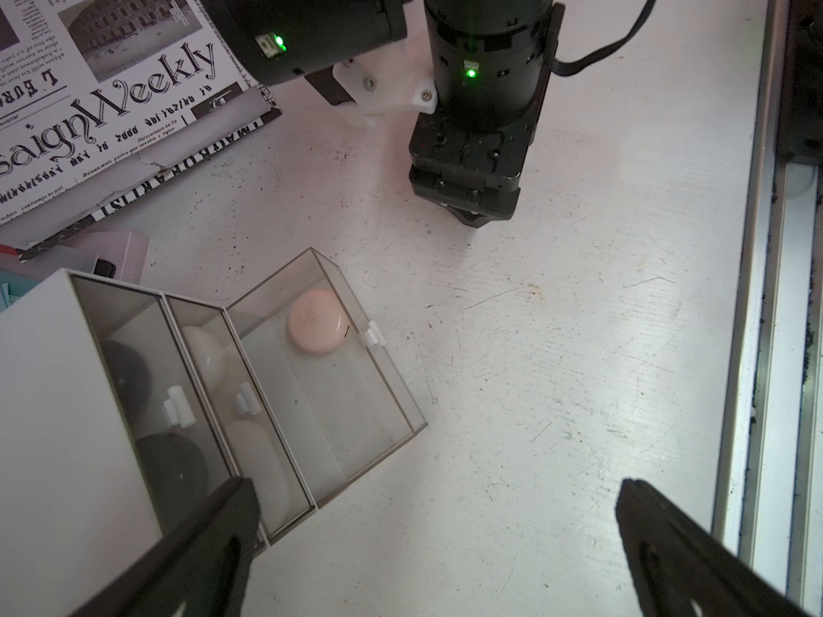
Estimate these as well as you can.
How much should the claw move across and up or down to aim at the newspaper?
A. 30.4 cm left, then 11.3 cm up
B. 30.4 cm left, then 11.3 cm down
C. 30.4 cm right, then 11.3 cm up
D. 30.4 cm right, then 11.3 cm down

A

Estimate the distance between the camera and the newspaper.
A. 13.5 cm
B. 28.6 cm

B

